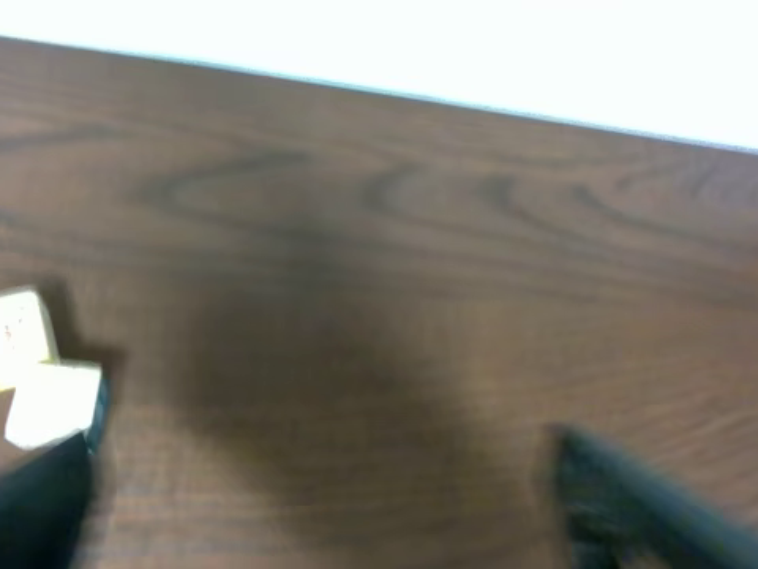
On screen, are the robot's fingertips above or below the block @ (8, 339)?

The robot's fingertips appear below the block @ (8, 339) in the photo.

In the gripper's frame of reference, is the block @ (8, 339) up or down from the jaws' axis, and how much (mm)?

The gripper should go 37 millimetres down.

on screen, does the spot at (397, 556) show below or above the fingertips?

The spot at (397, 556) appears below the fingertips in the frame.

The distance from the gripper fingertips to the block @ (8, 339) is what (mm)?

It's 171 millimetres.

